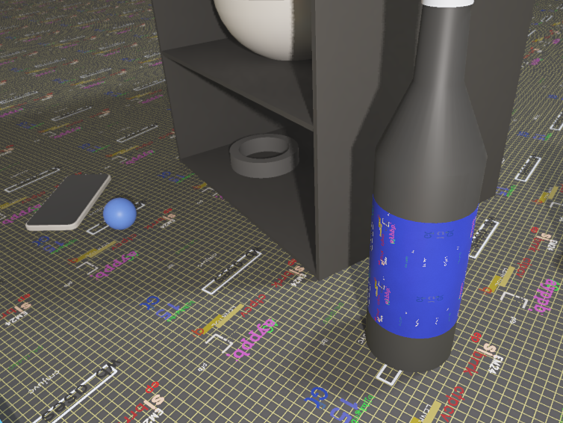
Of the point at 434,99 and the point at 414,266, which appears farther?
the point at 414,266

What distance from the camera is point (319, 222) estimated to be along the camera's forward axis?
0.487 metres

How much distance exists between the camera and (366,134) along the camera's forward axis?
471 mm

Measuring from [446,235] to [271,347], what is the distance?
19.4 centimetres

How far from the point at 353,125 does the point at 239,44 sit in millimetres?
319

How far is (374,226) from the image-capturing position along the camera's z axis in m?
0.378

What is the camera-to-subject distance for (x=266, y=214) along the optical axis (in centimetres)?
63.2

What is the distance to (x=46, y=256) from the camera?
588mm

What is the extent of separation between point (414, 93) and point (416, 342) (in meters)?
0.199

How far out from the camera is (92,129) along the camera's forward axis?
0.924 meters

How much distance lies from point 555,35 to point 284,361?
1290mm

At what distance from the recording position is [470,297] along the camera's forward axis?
493 millimetres

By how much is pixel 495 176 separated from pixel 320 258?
277 millimetres

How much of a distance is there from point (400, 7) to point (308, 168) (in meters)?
0.331

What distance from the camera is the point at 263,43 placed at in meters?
0.582

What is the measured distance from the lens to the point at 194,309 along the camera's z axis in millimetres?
498

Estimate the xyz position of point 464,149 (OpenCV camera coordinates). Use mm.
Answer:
(118, -40, 320)

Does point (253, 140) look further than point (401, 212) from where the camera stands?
Yes

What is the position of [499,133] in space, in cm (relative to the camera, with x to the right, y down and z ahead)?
(26.1, -9.3, 59.6)

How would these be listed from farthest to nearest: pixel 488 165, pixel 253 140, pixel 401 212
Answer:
pixel 253 140 → pixel 488 165 → pixel 401 212

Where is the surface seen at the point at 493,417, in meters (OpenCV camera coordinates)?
(0.161, 0.157, 0.379)

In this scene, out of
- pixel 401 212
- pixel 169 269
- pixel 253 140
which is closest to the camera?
pixel 401 212

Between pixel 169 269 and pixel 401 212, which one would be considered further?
pixel 169 269
